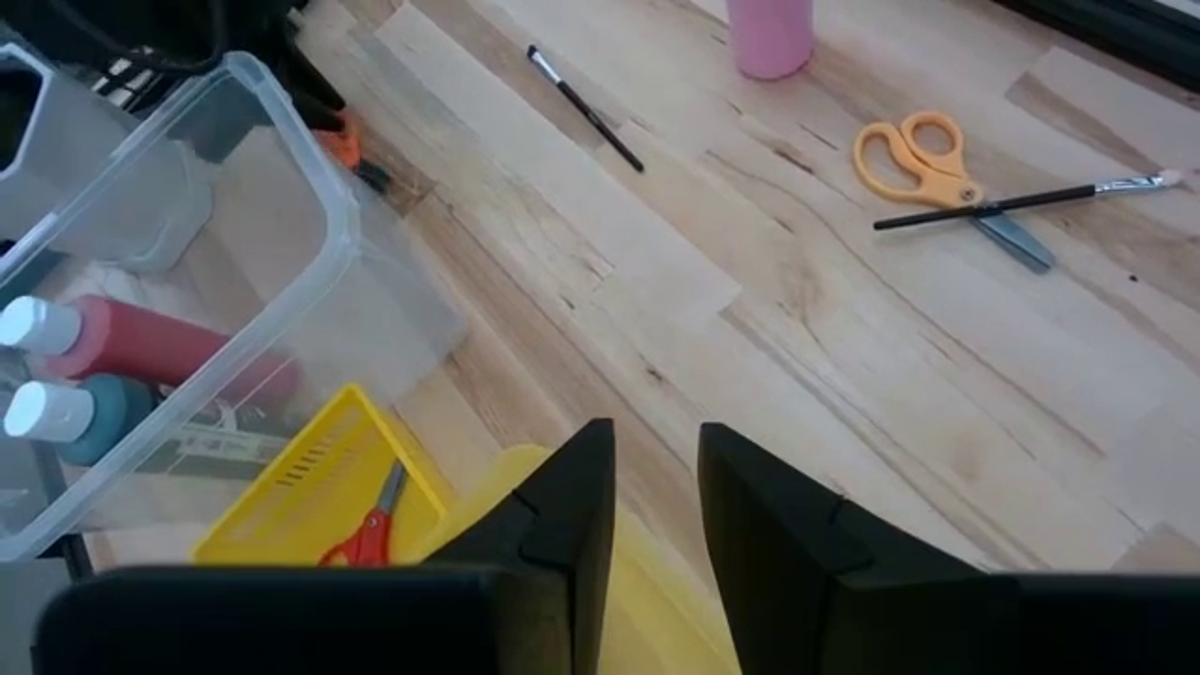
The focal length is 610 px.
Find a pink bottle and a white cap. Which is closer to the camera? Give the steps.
Pink bottle: pixel (773, 36), depth ≈ 36.3 cm
White cap: pixel (51, 409), depth ≈ 29.5 cm
Comparison: 29.5 < 36.3
Closer: white cap
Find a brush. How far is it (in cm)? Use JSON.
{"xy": [1165, 179], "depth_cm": 30.5}
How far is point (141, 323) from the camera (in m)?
0.35
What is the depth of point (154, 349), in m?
0.35
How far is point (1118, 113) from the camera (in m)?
0.32
